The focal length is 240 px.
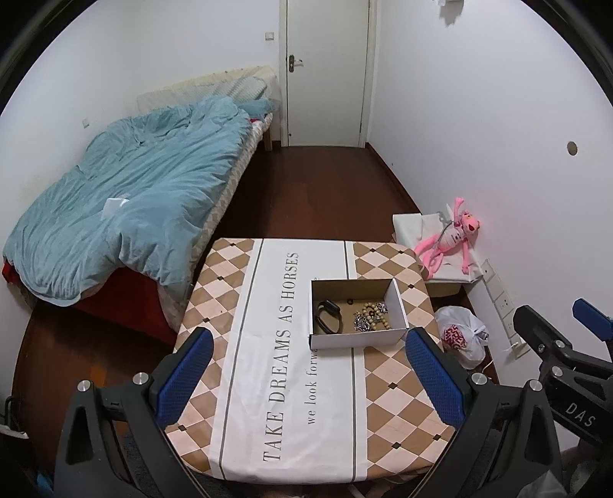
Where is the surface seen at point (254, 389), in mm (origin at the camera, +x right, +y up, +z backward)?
(-97, -235, -376)

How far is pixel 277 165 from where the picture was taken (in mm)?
2055

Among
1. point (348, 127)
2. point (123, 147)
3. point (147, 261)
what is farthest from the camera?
point (348, 127)

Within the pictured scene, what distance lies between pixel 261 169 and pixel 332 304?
6.025 feet

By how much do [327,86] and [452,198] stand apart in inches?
69.50

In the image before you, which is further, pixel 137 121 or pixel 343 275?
pixel 137 121

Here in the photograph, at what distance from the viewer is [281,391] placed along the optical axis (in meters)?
0.376

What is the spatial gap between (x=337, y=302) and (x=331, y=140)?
2.367m

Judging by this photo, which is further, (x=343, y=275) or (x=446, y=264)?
(x=446, y=264)

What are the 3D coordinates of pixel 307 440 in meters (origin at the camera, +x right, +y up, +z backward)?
(-0.001, -0.305, -0.313)

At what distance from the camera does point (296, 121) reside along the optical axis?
2.191m

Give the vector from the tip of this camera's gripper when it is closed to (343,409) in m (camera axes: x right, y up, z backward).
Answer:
(0.063, -0.230, -0.223)

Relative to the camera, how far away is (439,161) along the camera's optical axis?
1118mm

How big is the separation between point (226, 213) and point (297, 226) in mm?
511

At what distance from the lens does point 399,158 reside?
5.496 feet

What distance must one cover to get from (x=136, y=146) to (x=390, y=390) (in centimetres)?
200.1

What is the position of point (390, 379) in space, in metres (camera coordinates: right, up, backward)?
(0.158, -0.228, -0.389)

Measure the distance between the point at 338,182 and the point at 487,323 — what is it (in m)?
1.483

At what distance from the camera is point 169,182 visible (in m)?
0.606

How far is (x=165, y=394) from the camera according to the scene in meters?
0.061

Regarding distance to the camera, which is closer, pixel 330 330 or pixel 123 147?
pixel 330 330

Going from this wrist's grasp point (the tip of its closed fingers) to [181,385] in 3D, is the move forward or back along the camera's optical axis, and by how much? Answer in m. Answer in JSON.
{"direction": "back", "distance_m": 0.058}

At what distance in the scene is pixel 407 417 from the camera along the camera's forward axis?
332 mm

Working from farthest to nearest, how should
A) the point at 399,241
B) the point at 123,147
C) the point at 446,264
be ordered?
the point at 123,147 → the point at 399,241 → the point at 446,264

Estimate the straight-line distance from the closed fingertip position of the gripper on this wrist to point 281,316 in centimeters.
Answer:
37.2

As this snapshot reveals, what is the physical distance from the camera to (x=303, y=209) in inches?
61.04

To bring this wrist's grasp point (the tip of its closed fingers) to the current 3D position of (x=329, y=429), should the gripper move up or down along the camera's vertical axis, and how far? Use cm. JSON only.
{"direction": "down", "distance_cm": 25.6}
